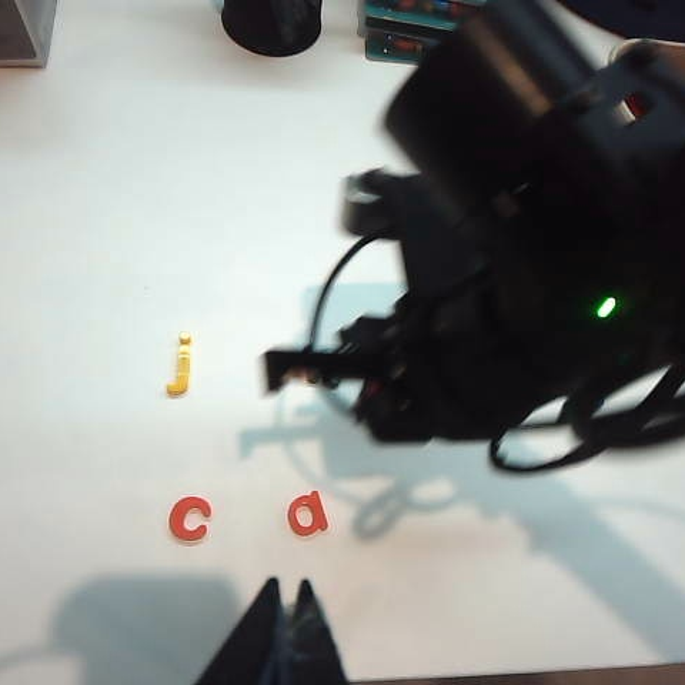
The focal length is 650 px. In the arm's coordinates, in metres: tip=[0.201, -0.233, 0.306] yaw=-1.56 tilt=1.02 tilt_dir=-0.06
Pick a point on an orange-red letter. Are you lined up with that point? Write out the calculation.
Orange-red letter: pixel (311, 500)
Where the gripper would land if lowered vertically: (258, 679)
Error right in the picture ≈ 0.022 m
Error up in the picture ≈ 0.094 m
Picture right, in the arm's axes = (cos(yaw), sin(yaw)) = (cos(-1.56), sin(-1.56)) = (0.011, -1.000)
Picture up, in the arm's axes = (-sin(yaw), cos(yaw)) = (1.000, 0.011)
Move = error right × picture right + error up × picture up = 0.022 × (0.011, -1.000) + 0.094 × (1.000, 0.011) = (0.094, -0.021) m
Target = tip + move = (0.201, -0.233) + (0.094, -0.021) = (0.295, -0.254) m
Distance to move = √(0.094² + (-0.021)²) = 0.096 m
Lined up (within 0.02 m)? 0.096 ≥ 0.02, so no
